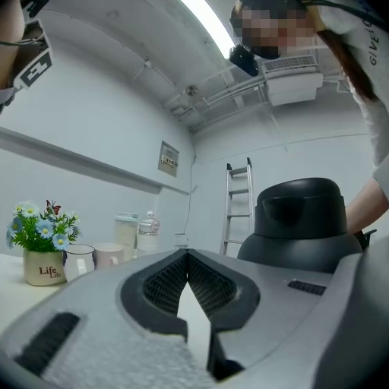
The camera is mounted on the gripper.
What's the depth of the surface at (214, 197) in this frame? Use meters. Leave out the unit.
2.101
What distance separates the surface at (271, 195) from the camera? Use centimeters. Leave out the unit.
9.7
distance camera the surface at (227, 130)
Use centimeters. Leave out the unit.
226.9
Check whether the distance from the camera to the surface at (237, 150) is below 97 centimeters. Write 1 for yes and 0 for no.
0
